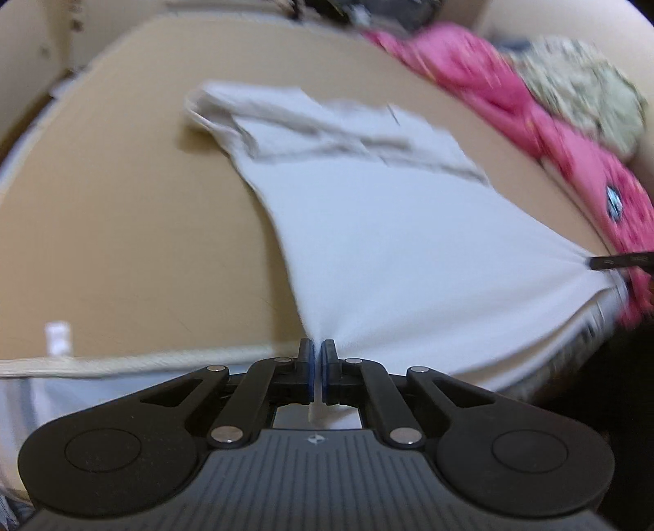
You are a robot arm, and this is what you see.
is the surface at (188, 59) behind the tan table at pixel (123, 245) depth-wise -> Yes.
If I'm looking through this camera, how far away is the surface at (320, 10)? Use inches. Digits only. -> 60
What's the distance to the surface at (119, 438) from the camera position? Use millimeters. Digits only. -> 54
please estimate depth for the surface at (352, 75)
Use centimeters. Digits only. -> 71
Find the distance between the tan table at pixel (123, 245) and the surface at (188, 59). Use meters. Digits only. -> 0.57
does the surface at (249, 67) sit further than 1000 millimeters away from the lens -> No.
